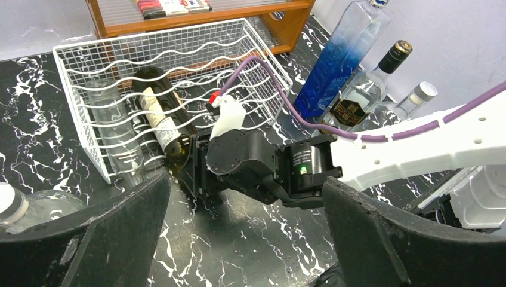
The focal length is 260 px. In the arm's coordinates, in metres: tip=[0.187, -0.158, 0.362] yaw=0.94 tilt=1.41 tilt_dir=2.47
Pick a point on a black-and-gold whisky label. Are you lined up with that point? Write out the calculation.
Black-and-gold whisky label: at (346, 110)
Where the gripper would land if it went straight down: (201, 257)
Error right in the image ≈ 0.251 m
Error up in the image ≈ 0.256 m
Image right, in the arm's axes = (cos(yaw), sin(yaw)) = (cos(0.94), sin(0.94)) = (0.590, 0.808)
Image up, in the arm's axes = (-sin(yaw), cos(yaw)) = (-0.808, 0.590)
Move = error right · image right + error up · image up = 0.251 · (0.590, 0.808) + 0.256 · (-0.808, 0.590) = (-0.059, 0.354) m
New position = tip + move = (0.187, -0.158) + (-0.059, 0.354) = (0.128, 0.196) m
Length of the move = √((-0.059)² + 0.354²) = 0.359 m
Lined up (within 0.02 m)? 0.359 ≥ 0.02, so no
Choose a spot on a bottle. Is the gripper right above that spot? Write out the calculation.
Bottle: at (364, 21)
Where the gripper would land if it went straight down: (201, 257)
Error right in the image ≈ 0.223 m
Error up in the image ≈ 0.341 m
Image right, in the arm's axes = (cos(yaw), sin(yaw)) = (cos(0.94), sin(0.94)) = (0.590, 0.808)
Image up, in the arm's axes = (-sin(yaw), cos(yaw)) = (-0.808, 0.590)
Move = error right · image right + error up · image up = 0.223 · (0.590, 0.808) + 0.341 · (-0.808, 0.590) = (-0.144, 0.381) m
New position = tip + move = (0.187, -0.158) + (-0.144, 0.381) = (0.043, 0.223) m
Length of the move = √((-0.144)² + 0.381²) = 0.407 m
Lined up (within 0.02 m)? 0.407 ≥ 0.02, so no
